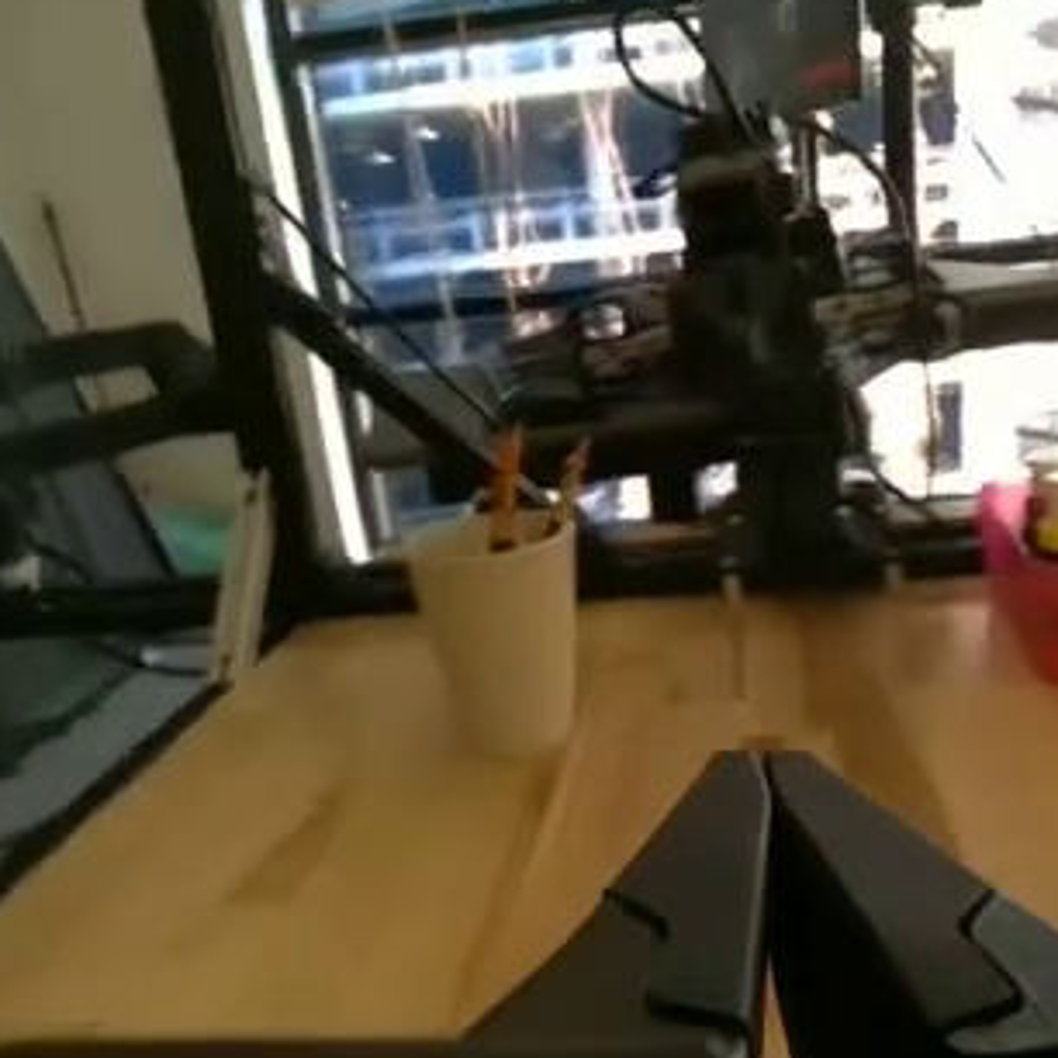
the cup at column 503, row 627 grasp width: 0.071 m.
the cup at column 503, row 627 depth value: 0.528 m.
